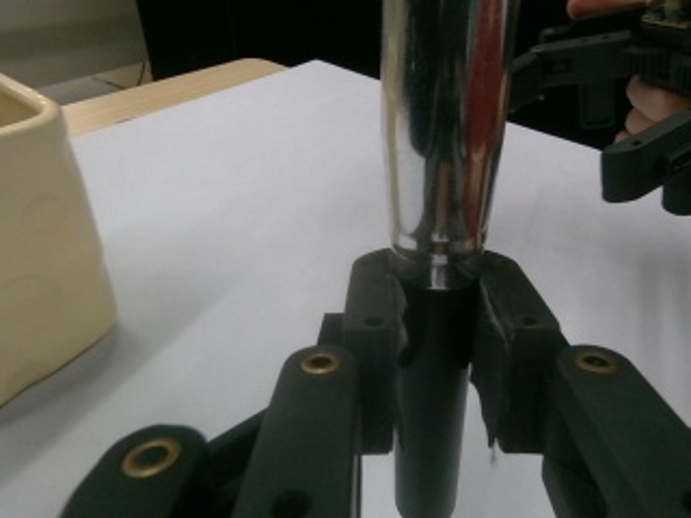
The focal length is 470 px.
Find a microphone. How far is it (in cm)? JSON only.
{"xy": [445, 139], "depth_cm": 6.7}
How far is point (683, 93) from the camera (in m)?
0.211
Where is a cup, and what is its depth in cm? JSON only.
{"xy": [5, 236], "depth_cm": 15.2}
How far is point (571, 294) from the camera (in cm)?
29.9
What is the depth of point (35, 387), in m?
0.194
